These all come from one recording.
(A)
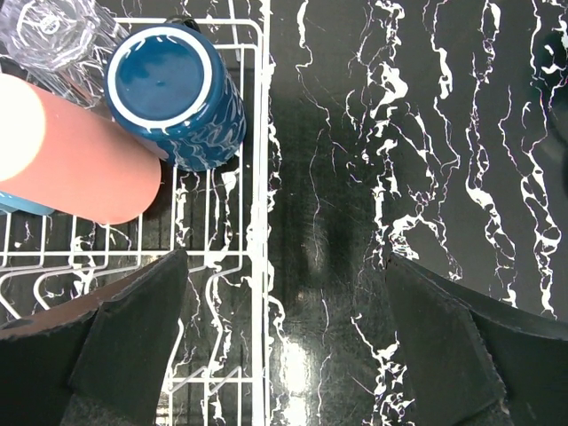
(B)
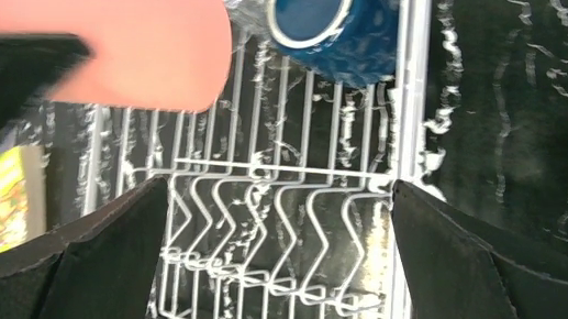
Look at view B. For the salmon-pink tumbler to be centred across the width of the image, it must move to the right.
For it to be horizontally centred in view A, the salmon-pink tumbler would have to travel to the right.
